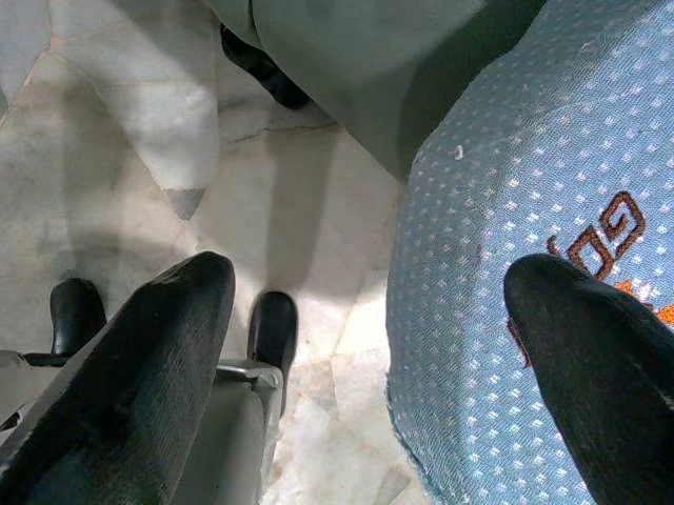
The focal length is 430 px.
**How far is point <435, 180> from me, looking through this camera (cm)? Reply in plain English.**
Roughly 17.7 cm.

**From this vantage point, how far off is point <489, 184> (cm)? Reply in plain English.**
Somewhere near 15.5 cm.

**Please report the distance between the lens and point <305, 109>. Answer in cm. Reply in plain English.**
I'd say 65.1 cm.

